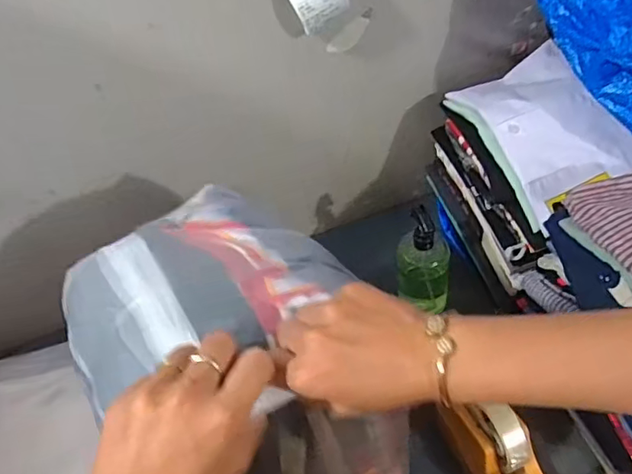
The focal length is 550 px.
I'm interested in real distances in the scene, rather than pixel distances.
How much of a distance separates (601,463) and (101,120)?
0.72 m

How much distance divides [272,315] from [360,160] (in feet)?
1.66

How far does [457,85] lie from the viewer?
797 mm

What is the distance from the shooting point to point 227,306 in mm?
387

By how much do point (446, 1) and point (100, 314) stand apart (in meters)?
0.56

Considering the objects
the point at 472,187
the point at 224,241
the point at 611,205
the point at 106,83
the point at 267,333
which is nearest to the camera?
the point at 267,333

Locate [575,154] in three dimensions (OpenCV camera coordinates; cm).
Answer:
(31.5, -10.0, 63.9)

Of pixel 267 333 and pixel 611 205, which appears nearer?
pixel 267 333

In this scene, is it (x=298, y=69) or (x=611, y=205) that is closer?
(x=611, y=205)

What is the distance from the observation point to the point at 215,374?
30.0cm

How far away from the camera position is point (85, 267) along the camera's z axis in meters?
0.48

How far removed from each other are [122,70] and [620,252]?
550mm

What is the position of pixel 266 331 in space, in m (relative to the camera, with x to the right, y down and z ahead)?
(-0.032, 0.064, 0.369)

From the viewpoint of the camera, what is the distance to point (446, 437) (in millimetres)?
634

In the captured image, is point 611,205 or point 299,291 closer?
point 299,291

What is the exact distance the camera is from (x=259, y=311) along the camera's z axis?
382 millimetres

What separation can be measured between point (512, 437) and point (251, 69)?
0.52 m

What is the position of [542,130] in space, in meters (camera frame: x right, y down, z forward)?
(0.280, -0.130, 0.660)

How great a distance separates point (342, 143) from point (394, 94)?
10.2cm

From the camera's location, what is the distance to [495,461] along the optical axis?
0.56 meters

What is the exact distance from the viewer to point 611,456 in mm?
589

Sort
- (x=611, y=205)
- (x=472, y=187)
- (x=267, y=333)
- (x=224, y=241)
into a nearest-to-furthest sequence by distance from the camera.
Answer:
(x=267, y=333) → (x=224, y=241) → (x=611, y=205) → (x=472, y=187)

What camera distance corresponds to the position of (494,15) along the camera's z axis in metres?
0.75
